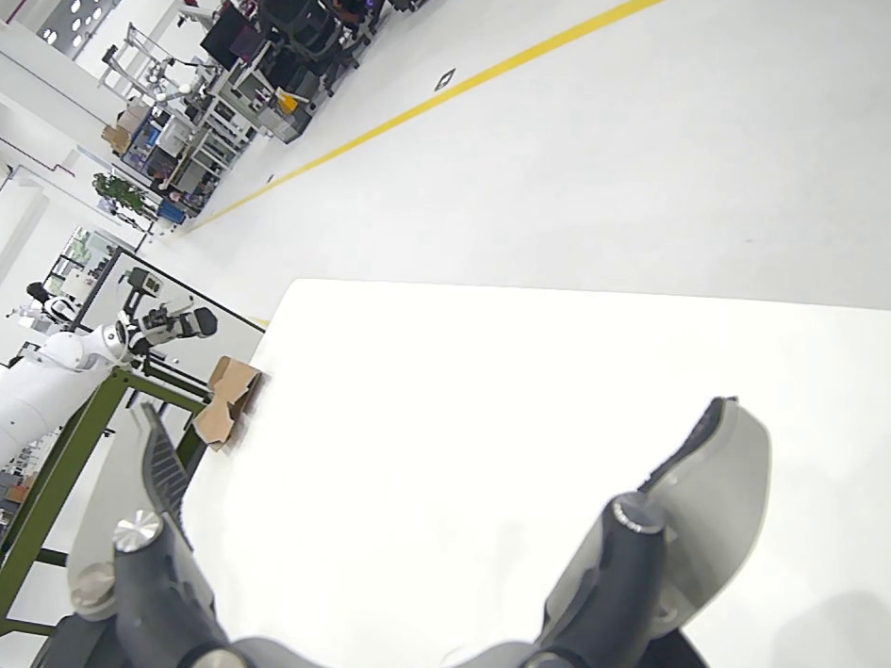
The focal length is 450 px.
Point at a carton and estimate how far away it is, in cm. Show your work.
Location: (226, 412)
Opposite edges: (207, 446), (244, 363)
Size in the image = sqrt((244 - 207)^2 + (446 - 363)^2) = 91 px
Actual size: about 15.6 cm
Depth = focal length * actual size / size in the image = 450 * 15.6 / 91 = 77.1 cm
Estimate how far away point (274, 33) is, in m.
3.540
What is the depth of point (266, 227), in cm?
349.4
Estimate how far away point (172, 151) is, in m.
4.835
